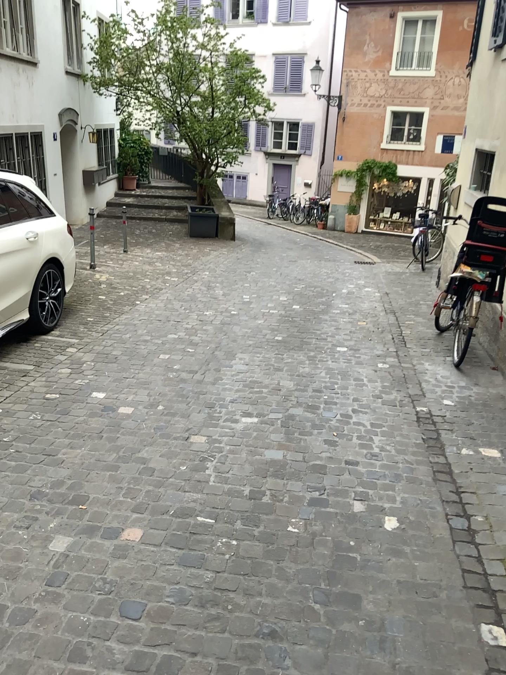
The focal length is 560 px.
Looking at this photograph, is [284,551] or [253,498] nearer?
[284,551]

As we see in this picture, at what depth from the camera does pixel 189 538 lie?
2410 millimetres

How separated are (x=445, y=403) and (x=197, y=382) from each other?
1789 mm

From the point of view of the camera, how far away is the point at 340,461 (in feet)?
10.2

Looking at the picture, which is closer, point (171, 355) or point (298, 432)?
point (298, 432)

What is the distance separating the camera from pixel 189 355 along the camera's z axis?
4.65m

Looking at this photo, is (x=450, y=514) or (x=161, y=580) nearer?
(x=161, y=580)

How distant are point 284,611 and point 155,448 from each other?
138cm

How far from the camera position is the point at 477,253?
4.42 metres

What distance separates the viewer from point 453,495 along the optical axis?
2.80 m

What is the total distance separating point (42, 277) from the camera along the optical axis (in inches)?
191

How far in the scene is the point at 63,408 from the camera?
3.63m

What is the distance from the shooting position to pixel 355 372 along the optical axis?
4434mm

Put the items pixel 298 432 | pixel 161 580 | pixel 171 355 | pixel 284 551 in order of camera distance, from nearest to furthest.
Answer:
pixel 161 580 → pixel 284 551 → pixel 298 432 → pixel 171 355

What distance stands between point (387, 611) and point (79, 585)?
1.15 meters

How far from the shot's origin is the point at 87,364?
4367 mm

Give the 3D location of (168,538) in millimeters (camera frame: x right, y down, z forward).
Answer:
(-358, 892, 2404)

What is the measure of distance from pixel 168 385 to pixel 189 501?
1507 millimetres

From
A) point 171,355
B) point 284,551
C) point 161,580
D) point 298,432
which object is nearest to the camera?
point 161,580

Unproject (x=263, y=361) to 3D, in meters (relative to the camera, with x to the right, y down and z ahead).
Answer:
(0.09, 0.26, 4.59)

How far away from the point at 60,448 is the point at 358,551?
172 centimetres

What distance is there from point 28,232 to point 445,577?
420cm

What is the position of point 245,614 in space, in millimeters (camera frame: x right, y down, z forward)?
(-25, 1014, 1997)
